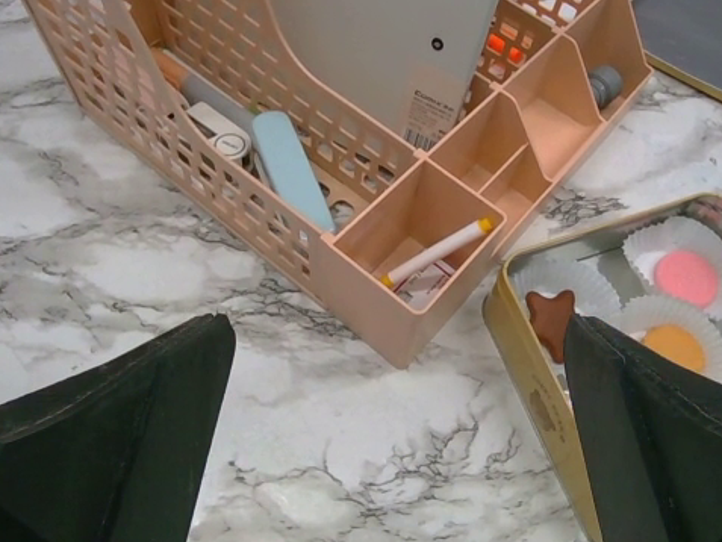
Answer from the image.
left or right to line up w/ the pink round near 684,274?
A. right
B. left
A. right

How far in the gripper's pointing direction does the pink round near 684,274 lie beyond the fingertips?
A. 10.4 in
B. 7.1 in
B. 7.1 in

